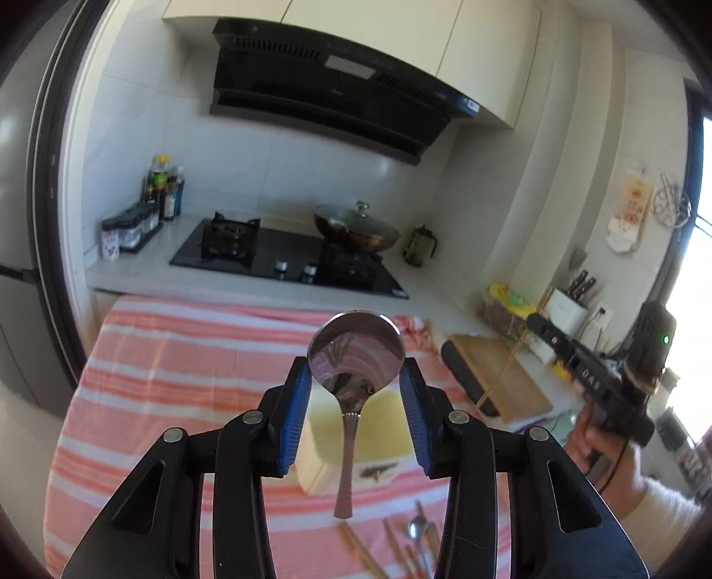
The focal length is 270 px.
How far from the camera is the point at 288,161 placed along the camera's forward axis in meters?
1.00

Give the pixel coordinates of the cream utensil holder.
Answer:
(383, 423)

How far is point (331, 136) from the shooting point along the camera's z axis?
0.99 meters

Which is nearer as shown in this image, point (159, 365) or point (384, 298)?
point (159, 365)

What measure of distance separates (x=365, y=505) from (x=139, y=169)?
1121 mm

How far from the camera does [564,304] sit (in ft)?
2.46

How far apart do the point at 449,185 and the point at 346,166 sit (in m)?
0.47

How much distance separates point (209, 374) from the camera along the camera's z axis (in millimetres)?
453

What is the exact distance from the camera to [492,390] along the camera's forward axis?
55.6 centimetres

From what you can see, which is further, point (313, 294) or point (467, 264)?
point (467, 264)

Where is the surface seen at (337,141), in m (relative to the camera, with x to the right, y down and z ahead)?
(-0.067, -0.635, 1.012)

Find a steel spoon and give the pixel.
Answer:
[356,352]

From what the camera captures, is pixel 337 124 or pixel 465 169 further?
pixel 465 169

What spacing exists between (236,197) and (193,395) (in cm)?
87.4

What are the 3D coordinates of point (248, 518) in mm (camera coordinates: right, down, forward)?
(-22, 47, 41)

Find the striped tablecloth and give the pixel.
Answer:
(178,356)

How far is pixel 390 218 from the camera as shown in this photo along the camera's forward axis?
124.7 cm

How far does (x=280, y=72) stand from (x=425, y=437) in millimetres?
1009

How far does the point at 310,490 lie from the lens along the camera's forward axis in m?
0.32

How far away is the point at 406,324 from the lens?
0.78m
